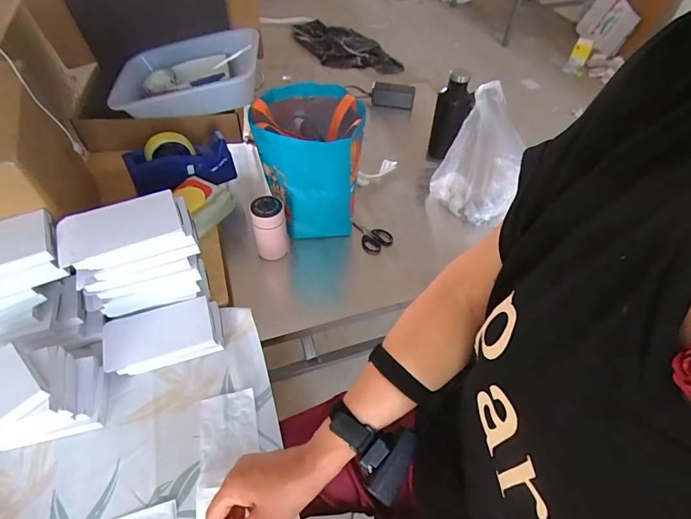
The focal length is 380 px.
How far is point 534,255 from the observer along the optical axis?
0.270 m

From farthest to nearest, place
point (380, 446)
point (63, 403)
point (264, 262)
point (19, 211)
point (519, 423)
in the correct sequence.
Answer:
point (264, 262)
point (19, 211)
point (63, 403)
point (380, 446)
point (519, 423)

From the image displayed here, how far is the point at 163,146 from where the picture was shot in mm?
779

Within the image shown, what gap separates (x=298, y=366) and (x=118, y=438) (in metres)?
0.429

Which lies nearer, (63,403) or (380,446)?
(380,446)

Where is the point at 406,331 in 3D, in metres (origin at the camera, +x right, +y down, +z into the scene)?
(0.062, 0.074, 0.391)

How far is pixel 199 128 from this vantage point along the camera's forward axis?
927 millimetres

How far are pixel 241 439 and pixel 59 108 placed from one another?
2.662 ft

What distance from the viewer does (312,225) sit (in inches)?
32.12

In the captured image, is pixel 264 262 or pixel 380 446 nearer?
pixel 380 446

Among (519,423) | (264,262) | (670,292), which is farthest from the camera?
(264,262)

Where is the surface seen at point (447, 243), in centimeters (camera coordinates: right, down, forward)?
(22.9, -3.5, 85.7)

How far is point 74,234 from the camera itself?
1.703ft

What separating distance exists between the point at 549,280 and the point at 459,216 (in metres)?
0.683

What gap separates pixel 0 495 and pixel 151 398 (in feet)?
0.635

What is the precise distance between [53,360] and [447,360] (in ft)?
1.629

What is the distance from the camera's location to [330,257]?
0.823 m

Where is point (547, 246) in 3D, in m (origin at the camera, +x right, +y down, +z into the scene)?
(0.136, -0.009, 0.259)

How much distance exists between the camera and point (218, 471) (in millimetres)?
498

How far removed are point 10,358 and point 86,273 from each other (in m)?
0.126

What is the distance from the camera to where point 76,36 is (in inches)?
36.65

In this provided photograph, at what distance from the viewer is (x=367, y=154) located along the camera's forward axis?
1.159 metres

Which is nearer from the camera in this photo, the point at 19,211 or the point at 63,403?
the point at 63,403
